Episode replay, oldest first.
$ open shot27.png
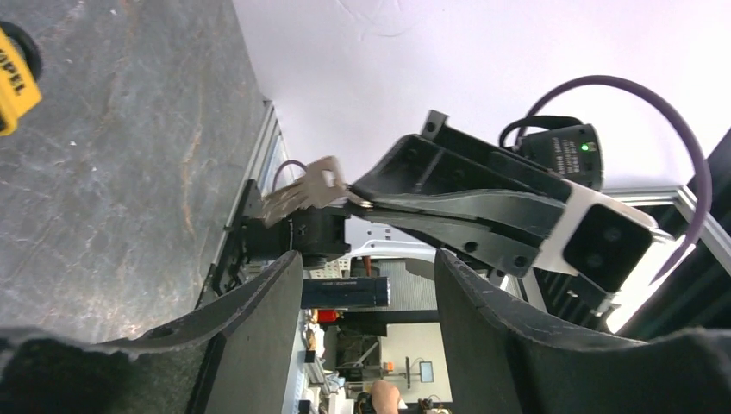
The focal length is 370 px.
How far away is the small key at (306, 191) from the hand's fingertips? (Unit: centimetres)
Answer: 4.0
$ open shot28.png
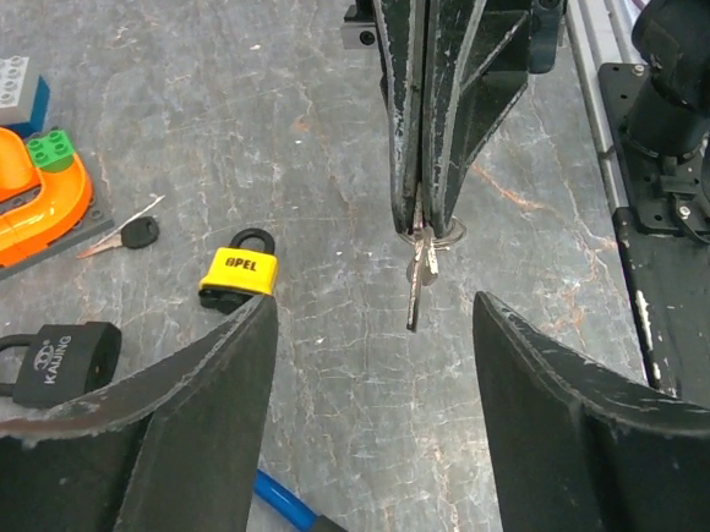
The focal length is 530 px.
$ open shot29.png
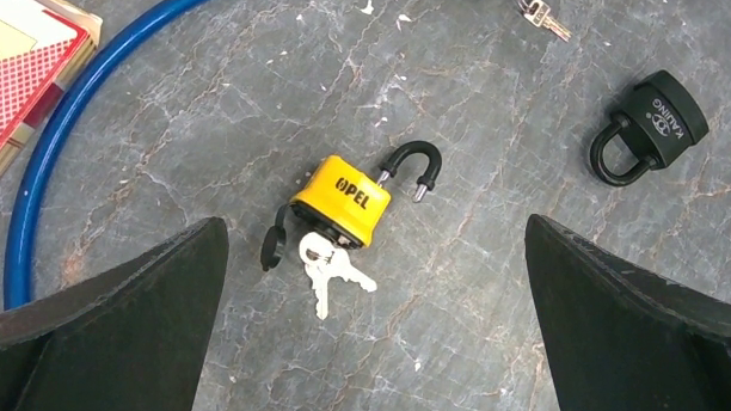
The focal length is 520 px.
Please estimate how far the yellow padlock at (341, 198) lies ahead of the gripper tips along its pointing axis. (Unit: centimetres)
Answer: 8.6
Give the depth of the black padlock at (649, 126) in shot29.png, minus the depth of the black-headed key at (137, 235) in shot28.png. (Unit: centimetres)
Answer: -5.8
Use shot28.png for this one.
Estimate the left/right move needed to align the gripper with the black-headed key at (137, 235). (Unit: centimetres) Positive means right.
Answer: -18.5
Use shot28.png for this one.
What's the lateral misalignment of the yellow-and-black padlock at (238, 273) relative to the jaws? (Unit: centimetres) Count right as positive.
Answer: -9.6
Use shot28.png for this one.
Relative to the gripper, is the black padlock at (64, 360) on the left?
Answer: yep
